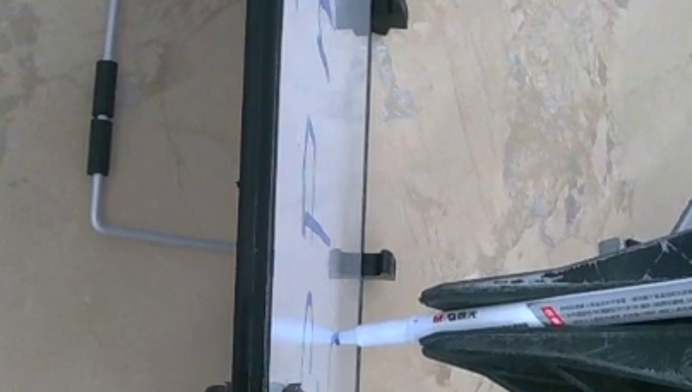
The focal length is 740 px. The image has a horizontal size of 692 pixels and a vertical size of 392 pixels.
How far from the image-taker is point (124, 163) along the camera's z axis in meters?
0.36

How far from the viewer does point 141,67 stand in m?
0.37

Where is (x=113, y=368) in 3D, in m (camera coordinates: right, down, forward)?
(-0.113, 0.084, 0.343)

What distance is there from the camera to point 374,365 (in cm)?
43.3

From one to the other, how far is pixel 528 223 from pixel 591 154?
0.294 feet

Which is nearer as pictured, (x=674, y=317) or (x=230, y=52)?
(x=674, y=317)

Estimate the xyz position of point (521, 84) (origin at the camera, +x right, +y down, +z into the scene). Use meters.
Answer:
(0.121, -0.076, 0.535)

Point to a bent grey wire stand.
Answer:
(105,93)

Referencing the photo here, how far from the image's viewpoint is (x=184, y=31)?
389 millimetres

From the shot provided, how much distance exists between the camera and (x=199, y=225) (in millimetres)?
379

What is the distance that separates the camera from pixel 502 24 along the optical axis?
0.53 meters

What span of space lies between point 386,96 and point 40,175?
0.21 meters

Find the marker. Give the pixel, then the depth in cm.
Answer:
(567, 310), 22.8 cm

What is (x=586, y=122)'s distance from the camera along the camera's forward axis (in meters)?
0.57

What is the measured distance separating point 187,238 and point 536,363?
0.665ft

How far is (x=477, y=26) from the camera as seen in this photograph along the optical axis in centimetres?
51.6

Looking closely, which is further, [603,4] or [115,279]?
[603,4]

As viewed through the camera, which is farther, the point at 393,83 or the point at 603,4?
the point at 603,4

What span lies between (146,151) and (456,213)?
8.26 inches
